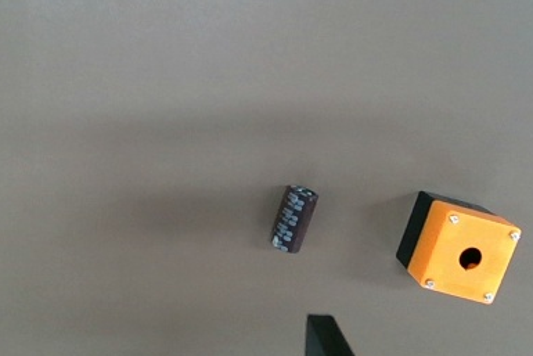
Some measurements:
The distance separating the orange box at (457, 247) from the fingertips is four hundred thirteen millimetres.
